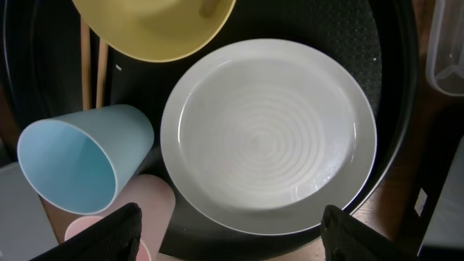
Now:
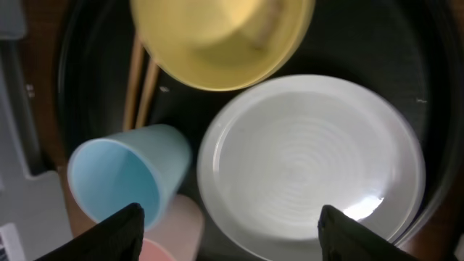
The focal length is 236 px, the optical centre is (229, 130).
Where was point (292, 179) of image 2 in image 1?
[257, 150]
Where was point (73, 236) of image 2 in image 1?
[52, 226]
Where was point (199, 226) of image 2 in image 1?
[171, 204]
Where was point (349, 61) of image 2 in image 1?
[301, 22]
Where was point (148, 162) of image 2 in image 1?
[95, 141]
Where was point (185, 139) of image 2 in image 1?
[146, 118]
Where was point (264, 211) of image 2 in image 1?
[233, 184]
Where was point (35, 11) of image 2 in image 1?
out of view
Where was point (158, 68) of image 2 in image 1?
[106, 45]
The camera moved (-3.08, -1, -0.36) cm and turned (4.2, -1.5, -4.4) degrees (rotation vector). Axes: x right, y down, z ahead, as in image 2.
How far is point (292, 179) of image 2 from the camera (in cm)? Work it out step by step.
In image 1: (257, 150)
Lens distortion: small
Without the rotation = (257, 150) rotated by (-4.2, 1.5, 4.4) degrees = (261, 170)
Parallax in x = 261 - 292 = -31 px
Pixels from centre = 261 - 229 = 32 px
Depth = (focal length * move right - pixels from centre * move ahead) / parallax = (236 * (-3.08) - 32 * (-0.36)) / (-31) = (-726.88 - (-11.52)) / (-31) = -715.36 / (-31) = 23.1 cm
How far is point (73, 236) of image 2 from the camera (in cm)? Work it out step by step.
In image 1: (52, 226)
Lens distortion: small
Without the rotation = (52, 226) rotated by (-4.2, 1.5, 4.4) degrees = (49, 231)
Parallax in x = 49 - 73 = -24 px
Pixels from centre = 49 - 229 = -180 px
Depth = (focal length * move right - pixels from centre * move ahead) / parallax = (236 * (-3.08) - (-180) * (-0.36)) / (-24) = (-726.88 - 64.8) / (-24) = -791.68 / (-24) = 33.0 cm
